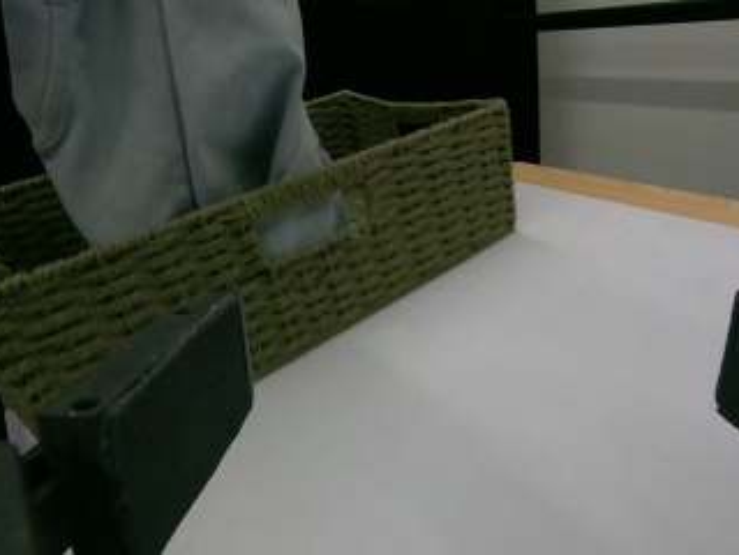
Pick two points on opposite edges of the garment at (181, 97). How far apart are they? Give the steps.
Real size ≈ 16.3 cm
Edges: (28, 126), (300, 75)
Size in the image = √((300 - 28)² + (126 - 75)²) = 277 px
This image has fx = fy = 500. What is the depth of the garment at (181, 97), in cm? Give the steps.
Depth = focal length × real size / size in the image = 500 × 16.3 / 277 = 29.4 cm
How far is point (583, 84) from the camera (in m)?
1.580
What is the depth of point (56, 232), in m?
0.449
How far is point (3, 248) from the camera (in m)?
0.428
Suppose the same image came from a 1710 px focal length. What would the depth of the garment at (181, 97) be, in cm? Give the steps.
Depth = focal length × real size / size in the image = 1710 × 16.3 / 277 = 100.6 cm
